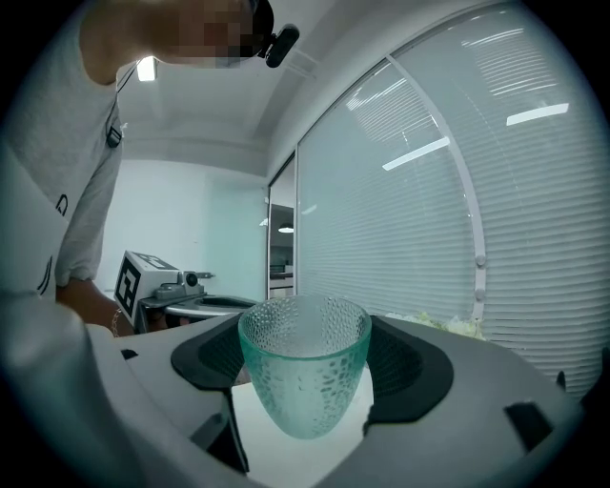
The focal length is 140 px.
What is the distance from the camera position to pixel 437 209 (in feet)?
1.294

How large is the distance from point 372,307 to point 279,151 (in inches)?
81.67

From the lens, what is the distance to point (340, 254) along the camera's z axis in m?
0.794

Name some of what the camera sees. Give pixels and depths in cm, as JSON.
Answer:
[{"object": "cup", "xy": [305, 376], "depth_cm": 5.5}]

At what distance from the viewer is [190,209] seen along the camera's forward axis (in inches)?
63.11

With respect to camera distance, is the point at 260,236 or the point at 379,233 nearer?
the point at 379,233

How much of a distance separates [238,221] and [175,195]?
984 millimetres

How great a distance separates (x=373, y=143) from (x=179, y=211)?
7.360 ft

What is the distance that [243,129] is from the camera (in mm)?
2032

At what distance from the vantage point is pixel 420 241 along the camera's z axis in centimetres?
44.4

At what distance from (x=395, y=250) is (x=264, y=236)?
6.091 feet

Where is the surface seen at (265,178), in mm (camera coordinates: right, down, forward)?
(-674, -1077, 2173)

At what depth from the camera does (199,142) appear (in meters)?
1.704

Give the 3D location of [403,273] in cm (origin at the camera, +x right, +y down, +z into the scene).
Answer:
(37.6, 11.0, 49.3)

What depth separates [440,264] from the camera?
0.378 meters

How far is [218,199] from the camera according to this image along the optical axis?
1799mm

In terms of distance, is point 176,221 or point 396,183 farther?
point 176,221

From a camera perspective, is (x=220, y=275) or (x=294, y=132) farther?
(x=220, y=275)
